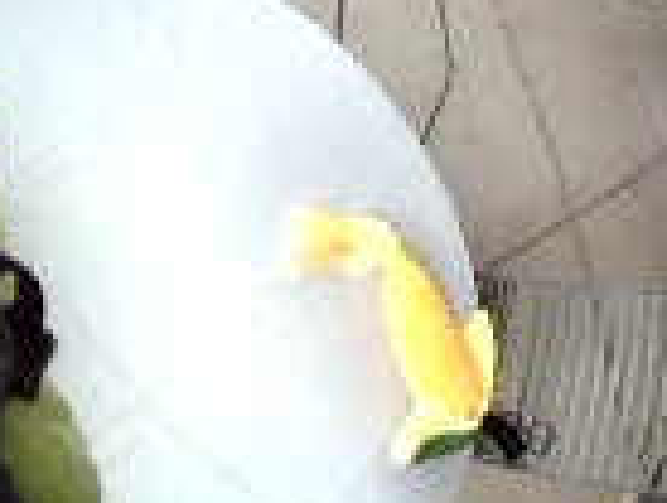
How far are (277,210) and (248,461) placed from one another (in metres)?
0.22

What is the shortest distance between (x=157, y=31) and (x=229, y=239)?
20.1cm

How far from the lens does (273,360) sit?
1.027 ft

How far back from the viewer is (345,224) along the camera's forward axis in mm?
331

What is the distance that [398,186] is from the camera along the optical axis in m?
0.36

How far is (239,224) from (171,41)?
0.18m

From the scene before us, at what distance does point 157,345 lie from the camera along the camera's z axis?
0.934 feet

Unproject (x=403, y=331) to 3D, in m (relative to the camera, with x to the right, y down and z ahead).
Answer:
(0.061, 0.074, 0.328)

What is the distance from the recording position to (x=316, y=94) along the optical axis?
1.107ft

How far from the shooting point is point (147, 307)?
0.28 metres

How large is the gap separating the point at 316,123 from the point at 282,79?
54mm

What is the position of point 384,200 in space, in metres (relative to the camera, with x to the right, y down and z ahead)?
(0.049, -0.049, 0.354)

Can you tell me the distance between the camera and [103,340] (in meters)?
0.27

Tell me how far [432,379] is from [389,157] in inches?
8.69

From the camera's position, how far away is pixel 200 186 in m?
0.30

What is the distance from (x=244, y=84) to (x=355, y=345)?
25.9 centimetres

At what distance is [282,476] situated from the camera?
30.6 cm

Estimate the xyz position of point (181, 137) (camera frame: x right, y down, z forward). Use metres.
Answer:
(-0.133, -0.092, 0.298)
